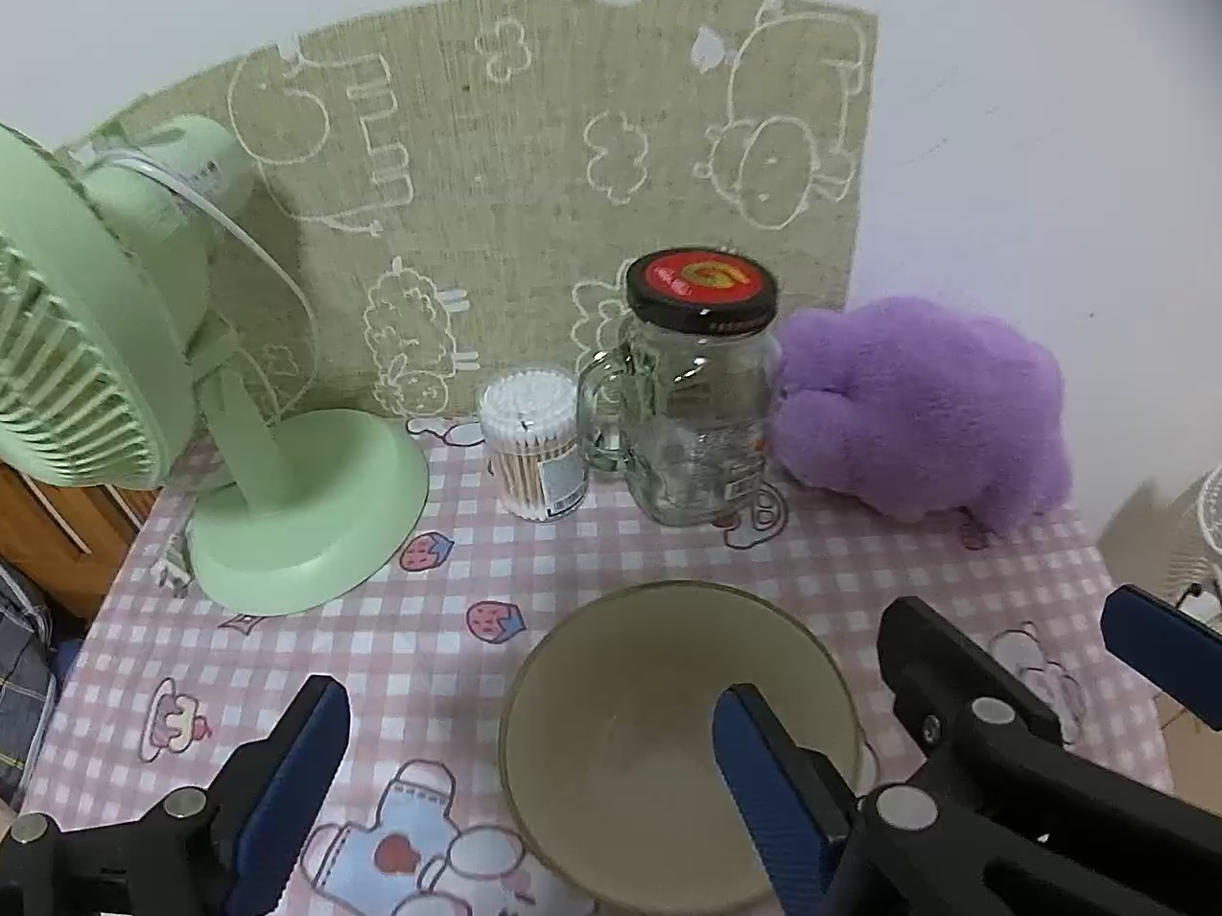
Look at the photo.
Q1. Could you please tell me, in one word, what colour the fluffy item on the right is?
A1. Purple

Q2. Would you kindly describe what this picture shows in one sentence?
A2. Black and blue gripper fingers reach over a cloth-covered table holding a green fan, a container of cotton swabs, a lidded glass mug, a fluffy purple item and a round beige object.

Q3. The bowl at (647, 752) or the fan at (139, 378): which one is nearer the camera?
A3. fan

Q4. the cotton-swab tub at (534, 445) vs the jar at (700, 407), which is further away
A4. cotton-swab tub

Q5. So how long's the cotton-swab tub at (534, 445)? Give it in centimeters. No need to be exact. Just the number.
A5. 9

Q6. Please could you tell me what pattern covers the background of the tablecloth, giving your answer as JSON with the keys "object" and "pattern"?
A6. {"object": "tablecloth", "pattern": "gingham check"}

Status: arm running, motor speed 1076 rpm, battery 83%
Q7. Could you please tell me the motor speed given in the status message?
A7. The motor speed is 1076 rpm.

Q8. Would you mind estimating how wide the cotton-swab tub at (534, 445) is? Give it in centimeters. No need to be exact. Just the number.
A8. 5

